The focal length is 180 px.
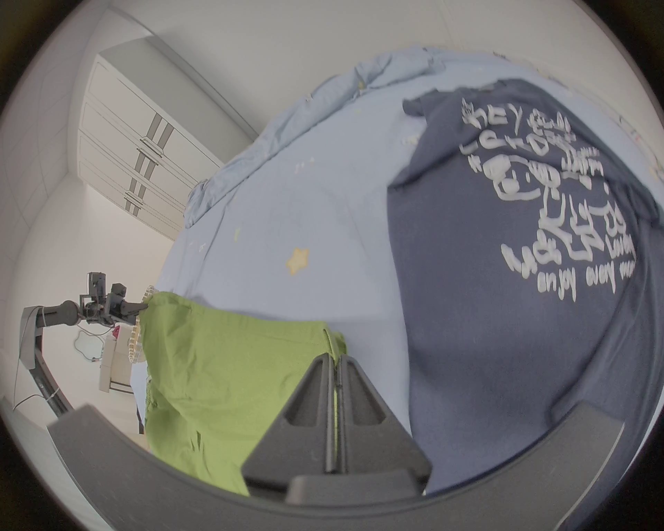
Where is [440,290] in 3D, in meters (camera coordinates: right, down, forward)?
(0.075, 0.017, 0.112)

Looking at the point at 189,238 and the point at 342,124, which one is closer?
the point at 342,124

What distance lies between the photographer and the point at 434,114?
0.161 meters

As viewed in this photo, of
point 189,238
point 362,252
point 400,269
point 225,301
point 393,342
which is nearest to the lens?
point 393,342

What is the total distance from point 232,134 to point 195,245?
3.890ft

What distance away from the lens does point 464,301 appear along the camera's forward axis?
100 mm

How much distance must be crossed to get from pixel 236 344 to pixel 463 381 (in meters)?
0.209

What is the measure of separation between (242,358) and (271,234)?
180 millimetres

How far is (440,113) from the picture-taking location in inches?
6.00

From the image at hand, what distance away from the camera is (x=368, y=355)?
0.120 metres

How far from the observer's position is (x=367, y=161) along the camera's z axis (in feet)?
0.757

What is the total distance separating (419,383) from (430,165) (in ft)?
0.626

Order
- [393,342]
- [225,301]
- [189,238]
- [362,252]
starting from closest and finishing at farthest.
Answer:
[393,342] < [362,252] < [225,301] < [189,238]

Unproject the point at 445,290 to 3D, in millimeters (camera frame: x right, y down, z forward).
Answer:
(78, 17, 110)

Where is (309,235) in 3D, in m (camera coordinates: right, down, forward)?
(-0.028, -0.037, 0.218)

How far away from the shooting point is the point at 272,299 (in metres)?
0.201

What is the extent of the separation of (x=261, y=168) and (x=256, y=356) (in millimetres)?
561

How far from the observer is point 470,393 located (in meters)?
0.072

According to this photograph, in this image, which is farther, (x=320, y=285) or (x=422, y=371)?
(x=320, y=285)

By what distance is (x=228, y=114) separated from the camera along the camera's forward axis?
109.0 centimetres

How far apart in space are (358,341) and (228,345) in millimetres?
155

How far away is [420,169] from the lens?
158 mm

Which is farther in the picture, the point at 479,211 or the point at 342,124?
the point at 342,124
